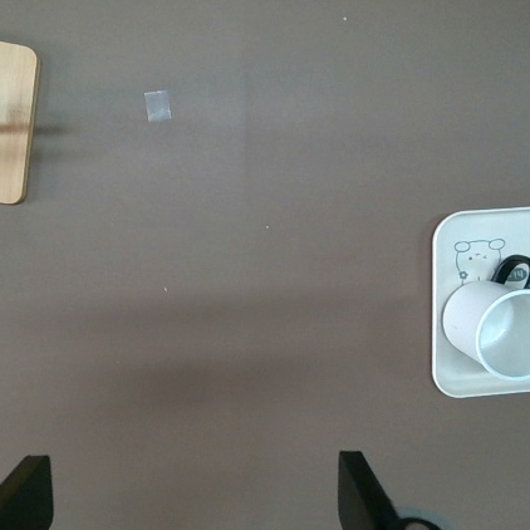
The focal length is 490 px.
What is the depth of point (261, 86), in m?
0.511
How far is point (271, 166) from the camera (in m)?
0.524
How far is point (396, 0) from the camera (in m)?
0.505
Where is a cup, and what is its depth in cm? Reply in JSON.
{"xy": [510, 330], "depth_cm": 55.7}
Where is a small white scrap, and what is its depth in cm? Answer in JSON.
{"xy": [158, 112], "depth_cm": 50.9}
